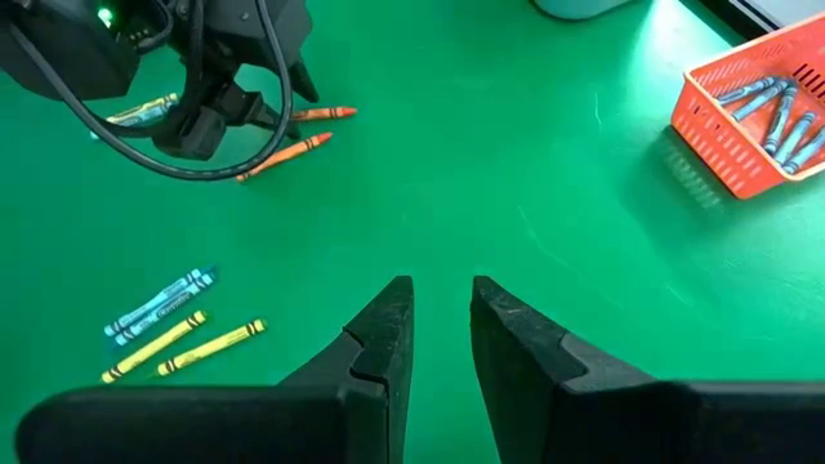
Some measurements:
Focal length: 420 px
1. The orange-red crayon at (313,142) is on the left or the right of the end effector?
My answer: left.
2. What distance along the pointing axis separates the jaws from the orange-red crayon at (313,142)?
28.0 centimeters ahead.
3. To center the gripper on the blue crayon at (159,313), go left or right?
Left, no doubt.
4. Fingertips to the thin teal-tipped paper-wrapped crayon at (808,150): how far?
39.6 centimeters away.
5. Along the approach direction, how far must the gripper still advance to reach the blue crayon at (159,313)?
It's 17.4 centimeters.
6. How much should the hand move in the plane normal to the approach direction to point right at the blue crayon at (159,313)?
Move the gripper 19.8 centimeters left and 11.3 centimeters down.
